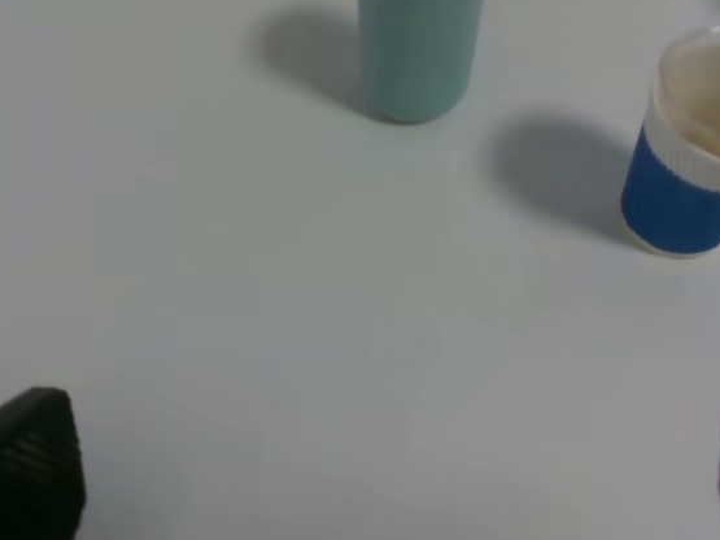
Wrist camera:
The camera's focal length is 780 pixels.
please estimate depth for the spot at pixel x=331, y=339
0.373m
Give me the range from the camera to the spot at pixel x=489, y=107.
0.448m
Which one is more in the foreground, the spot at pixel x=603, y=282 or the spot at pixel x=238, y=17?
the spot at pixel x=603, y=282
